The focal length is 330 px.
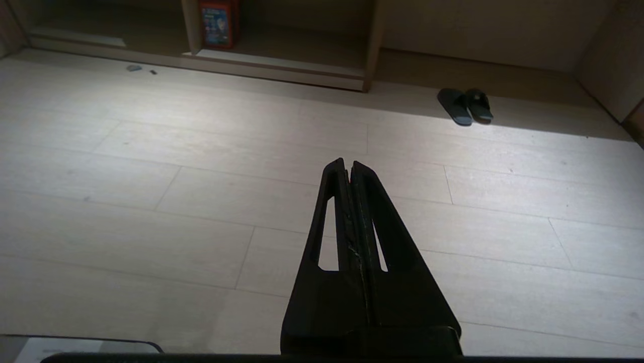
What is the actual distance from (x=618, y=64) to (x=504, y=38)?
52.2cm

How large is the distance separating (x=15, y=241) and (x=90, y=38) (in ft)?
3.599

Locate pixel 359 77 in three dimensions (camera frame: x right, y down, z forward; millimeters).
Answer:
(161, -470, 1465)

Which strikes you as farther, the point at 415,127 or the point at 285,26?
the point at 285,26

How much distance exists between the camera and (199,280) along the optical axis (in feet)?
2.609

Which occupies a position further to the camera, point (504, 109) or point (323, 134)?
point (504, 109)

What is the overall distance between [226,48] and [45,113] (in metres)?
0.763

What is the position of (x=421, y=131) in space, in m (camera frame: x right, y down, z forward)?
(0.398, -0.206, 1.326)

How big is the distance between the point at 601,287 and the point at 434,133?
72.6cm

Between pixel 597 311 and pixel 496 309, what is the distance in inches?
10.53

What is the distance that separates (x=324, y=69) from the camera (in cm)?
148.2

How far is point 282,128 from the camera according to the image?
1.260m

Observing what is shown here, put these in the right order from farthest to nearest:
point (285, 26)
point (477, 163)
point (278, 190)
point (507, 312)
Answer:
point (285, 26), point (477, 163), point (278, 190), point (507, 312)

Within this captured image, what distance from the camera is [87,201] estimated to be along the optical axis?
0.929 metres

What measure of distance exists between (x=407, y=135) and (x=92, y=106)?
123.5cm

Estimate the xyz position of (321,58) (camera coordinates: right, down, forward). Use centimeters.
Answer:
(-1.2, -59.0, 155.1)

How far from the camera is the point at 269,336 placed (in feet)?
2.356

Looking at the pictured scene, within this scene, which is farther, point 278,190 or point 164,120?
point 164,120

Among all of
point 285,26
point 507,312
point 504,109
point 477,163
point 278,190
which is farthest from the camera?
point 285,26

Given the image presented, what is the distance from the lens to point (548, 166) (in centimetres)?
123.8

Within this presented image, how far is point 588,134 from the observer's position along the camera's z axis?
4.641 feet

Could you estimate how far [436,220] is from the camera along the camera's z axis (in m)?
0.999

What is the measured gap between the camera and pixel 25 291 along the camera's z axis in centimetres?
73.8
